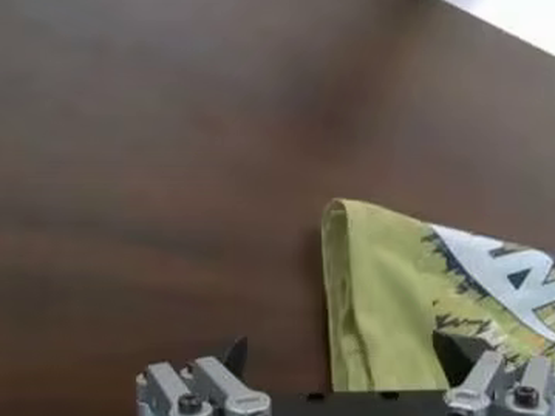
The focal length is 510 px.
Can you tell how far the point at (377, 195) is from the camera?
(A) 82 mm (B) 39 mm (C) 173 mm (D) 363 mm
(D) 363 mm
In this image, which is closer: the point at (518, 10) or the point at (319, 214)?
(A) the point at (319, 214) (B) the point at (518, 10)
(A) the point at (319, 214)
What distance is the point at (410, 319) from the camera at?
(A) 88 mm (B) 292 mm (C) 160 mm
(B) 292 mm
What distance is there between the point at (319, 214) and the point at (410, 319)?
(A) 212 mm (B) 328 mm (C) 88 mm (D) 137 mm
(C) 88 mm
